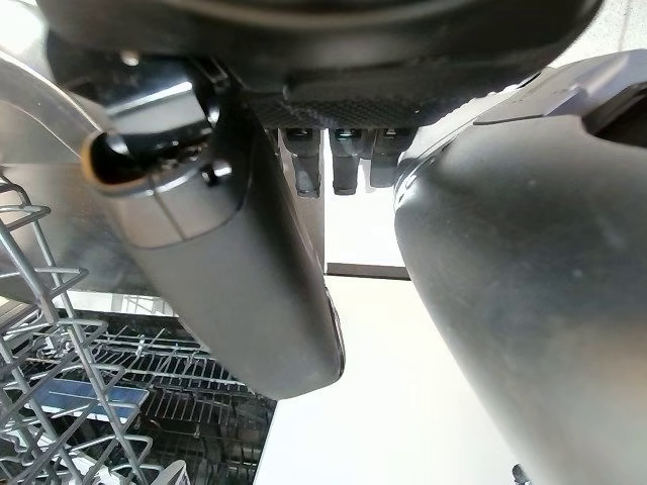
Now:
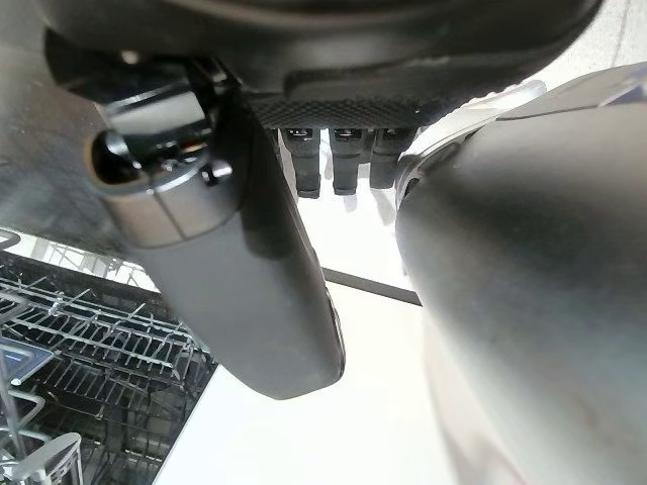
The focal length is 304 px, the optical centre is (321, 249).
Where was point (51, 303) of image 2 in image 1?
[136, 347]
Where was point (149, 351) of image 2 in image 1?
[224, 372]
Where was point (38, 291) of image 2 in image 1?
[124, 339]
